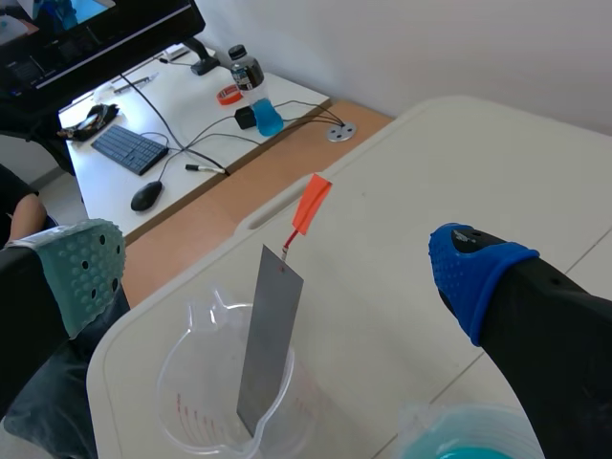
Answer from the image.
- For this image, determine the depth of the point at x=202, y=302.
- 0.380 m
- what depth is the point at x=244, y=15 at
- 1.153 m
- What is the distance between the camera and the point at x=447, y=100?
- 0.477 m
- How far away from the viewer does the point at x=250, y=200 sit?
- 0.836 m
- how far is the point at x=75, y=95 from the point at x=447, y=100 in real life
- 1.127 m
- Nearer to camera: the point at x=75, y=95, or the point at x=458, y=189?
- the point at x=458, y=189
